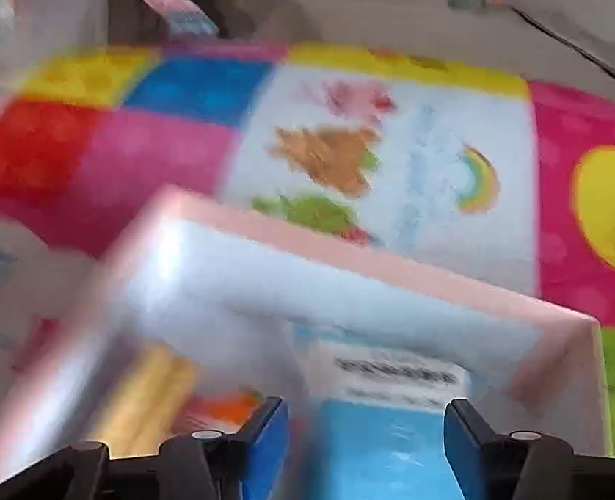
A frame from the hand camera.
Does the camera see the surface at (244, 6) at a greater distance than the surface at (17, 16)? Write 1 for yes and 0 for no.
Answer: 1
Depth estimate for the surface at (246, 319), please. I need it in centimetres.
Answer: 24.9 cm
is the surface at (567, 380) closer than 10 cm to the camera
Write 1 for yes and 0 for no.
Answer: 0
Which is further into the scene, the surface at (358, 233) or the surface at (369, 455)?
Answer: the surface at (358, 233)
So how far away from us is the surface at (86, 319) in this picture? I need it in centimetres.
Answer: 17.8 cm
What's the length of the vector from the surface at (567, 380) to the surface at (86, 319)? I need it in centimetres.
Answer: 19.8 cm
